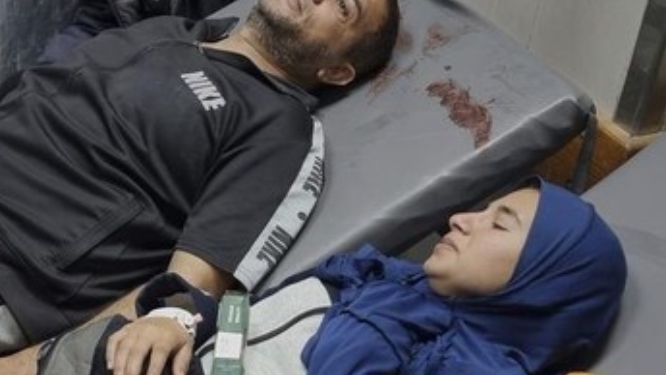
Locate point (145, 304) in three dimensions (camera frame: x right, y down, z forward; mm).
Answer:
(-253, 158, 1403)

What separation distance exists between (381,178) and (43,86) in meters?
0.58

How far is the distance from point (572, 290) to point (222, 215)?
20.0 inches

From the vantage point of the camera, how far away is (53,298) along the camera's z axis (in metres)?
1.48

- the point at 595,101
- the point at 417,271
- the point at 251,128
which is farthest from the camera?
the point at 595,101

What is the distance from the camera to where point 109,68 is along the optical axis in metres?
1.71

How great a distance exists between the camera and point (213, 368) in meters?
1.29

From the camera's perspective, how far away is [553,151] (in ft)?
5.48

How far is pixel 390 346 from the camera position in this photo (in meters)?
1.22

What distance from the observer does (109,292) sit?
1.53 meters

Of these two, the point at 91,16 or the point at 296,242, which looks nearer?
the point at 296,242

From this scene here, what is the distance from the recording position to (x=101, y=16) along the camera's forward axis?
2329 millimetres

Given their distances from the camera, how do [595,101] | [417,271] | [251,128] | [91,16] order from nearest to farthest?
[417,271] < [251,128] < [595,101] < [91,16]

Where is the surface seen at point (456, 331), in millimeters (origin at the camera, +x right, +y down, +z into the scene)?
(144, 170, 1265)

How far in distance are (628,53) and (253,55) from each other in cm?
63

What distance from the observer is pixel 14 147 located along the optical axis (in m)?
1.60

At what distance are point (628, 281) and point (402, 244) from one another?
359 mm

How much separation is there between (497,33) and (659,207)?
488 mm

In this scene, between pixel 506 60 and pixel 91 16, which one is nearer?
pixel 506 60

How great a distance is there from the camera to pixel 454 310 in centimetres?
128

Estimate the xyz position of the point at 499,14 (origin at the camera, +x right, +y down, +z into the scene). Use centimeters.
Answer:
(33, -35, 218)

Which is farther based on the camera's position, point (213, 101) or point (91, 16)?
point (91, 16)

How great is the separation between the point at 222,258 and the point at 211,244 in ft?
0.09
